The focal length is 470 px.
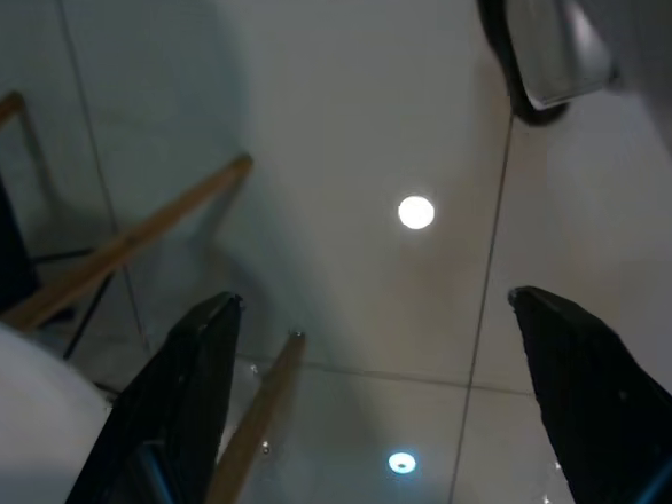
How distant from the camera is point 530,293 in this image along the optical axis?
0.106 metres

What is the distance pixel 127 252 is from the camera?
1.712ft

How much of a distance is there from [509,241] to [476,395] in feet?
0.973

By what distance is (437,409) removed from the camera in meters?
0.828

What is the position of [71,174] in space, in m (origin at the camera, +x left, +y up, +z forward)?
(0.440, 0.129, 0.769)

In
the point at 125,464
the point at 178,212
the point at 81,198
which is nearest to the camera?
the point at 125,464

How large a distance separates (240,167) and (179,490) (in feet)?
2.069

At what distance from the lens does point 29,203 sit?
81.4cm

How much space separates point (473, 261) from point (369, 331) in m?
0.215

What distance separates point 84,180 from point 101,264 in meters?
0.346

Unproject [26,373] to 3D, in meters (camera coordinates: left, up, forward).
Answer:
(0.211, -0.083, 0.318)

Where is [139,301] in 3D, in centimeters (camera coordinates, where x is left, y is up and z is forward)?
(35.9, -9.0, 85.3)

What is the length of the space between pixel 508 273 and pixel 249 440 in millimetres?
425

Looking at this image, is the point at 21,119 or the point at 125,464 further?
the point at 21,119

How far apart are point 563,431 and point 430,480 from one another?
94.1 centimetres

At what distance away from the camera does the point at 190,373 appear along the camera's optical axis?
79mm

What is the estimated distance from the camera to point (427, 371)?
2.617ft

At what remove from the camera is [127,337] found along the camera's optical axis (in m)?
0.913

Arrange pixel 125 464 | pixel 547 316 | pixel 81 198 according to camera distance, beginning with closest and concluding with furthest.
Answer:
1. pixel 125 464
2. pixel 547 316
3. pixel 81 198

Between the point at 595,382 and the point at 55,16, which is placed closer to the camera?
the point at 595,382

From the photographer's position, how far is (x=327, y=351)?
32.50 inches

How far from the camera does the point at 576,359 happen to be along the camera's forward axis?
8.5 cm

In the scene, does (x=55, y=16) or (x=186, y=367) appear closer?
(x=186, y=367)
